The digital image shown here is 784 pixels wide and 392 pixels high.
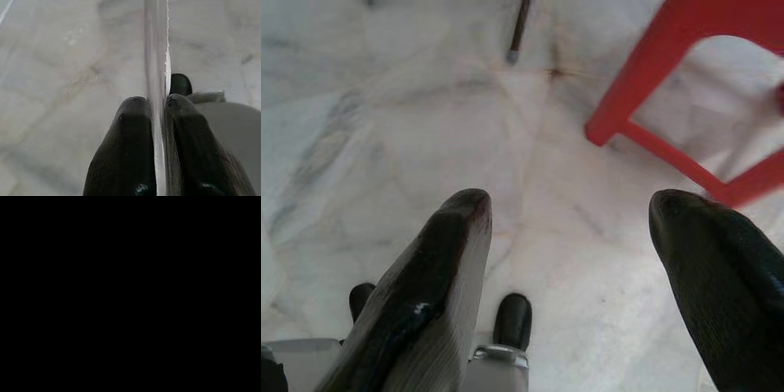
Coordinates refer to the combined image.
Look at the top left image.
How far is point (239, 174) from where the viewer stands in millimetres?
63

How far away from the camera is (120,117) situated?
0.078 metres

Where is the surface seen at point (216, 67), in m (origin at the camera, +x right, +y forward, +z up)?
(0.211, 0.624, 0.075)

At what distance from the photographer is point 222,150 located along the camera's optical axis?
2.68 inches

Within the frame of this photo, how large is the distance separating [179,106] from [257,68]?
1.999 feet

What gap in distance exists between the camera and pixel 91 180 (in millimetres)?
63

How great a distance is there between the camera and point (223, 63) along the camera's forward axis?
62.2cm

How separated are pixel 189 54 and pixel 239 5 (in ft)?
0.569

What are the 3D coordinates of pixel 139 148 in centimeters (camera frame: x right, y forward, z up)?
(0.2, 6.4, -1.2)

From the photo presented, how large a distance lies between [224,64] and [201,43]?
0.248ft

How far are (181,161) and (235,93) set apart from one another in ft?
1.980

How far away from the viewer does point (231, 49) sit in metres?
0.617

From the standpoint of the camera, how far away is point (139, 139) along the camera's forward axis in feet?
0.220

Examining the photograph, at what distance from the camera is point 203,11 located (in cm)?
63.1
